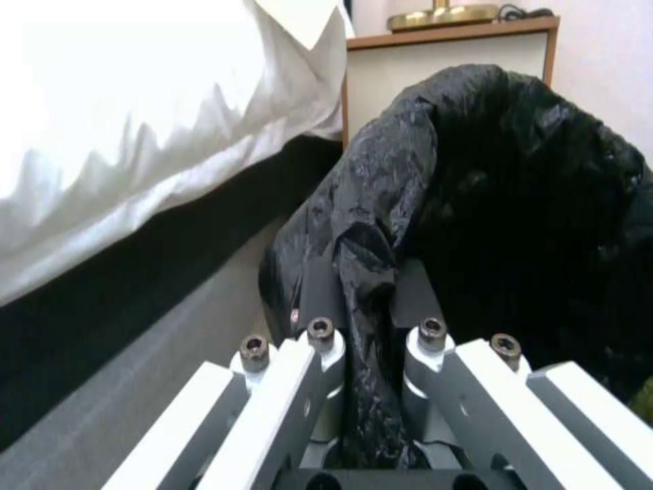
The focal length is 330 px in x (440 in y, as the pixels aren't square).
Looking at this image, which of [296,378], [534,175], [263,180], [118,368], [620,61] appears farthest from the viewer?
[620,61]

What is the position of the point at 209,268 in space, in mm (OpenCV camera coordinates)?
(-187, 23, 527)

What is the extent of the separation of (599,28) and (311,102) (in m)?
0.696

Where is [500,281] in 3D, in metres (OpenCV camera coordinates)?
(0.106, 0.015, 0.205)

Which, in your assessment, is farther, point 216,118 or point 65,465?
point 216,118

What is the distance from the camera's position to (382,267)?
0.111 m

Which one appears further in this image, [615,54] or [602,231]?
[615,54]

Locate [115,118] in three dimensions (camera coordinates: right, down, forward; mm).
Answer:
(-192, -88, 300)

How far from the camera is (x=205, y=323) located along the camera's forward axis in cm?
53.2

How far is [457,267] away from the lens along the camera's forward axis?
0.633 ft

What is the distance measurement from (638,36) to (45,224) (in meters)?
1.087

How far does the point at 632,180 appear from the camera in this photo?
0.178 metres

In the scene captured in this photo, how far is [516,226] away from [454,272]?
4.0cm

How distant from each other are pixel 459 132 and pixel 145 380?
1.399 feet

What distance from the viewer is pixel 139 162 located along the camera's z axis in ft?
1.072

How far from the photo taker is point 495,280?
20.4 centimetres

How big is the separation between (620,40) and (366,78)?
595 millimetres

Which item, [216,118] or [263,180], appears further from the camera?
[263,180]

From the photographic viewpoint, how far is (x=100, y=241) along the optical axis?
313 mm

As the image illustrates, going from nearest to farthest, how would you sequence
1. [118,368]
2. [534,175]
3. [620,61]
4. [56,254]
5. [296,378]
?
[296,378]
[534,175]
[56,254]
[118,368]
[620,61]

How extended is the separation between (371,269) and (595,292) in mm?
171

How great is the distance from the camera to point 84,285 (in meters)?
0.333

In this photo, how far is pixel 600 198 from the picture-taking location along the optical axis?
18.1 centimetres
